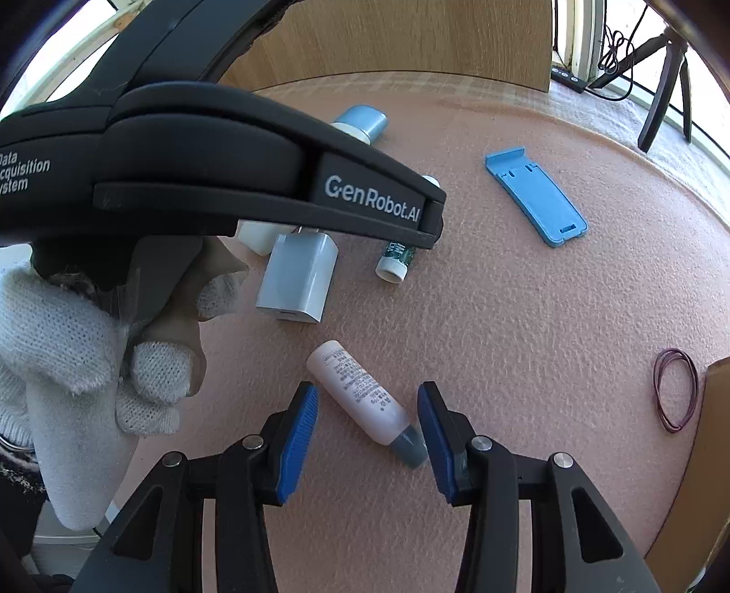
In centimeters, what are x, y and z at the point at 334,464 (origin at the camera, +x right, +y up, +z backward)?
(-1.6, -7.5, -12.9)

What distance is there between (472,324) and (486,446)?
0.071 metres

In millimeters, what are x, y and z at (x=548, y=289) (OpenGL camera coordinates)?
(97, 15, -127)

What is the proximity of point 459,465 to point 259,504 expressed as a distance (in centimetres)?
5.8

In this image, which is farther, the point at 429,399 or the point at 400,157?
the point at 400,157

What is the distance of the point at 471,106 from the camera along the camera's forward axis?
0.617 ft

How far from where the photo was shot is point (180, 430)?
158 millimetres

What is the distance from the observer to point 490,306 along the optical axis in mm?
134

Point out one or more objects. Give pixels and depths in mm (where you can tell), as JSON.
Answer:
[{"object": "grey cap", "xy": [410, 447], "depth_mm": 115}, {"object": "purple rubber band", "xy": [675, 395]}, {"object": "white charger plug", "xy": [299, 278], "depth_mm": 142}]

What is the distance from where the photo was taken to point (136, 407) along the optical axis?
0.217 ft

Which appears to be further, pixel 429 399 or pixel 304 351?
pixel 304 351

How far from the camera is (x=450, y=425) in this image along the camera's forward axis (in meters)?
0.086

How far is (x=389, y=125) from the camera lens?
7.91 inches

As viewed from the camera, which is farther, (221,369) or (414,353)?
(221,369)

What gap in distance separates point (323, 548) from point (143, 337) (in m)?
0.136

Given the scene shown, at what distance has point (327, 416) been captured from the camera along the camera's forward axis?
13.8 centimetres

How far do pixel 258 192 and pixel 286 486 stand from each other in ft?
0.246

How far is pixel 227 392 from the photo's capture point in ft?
0.517
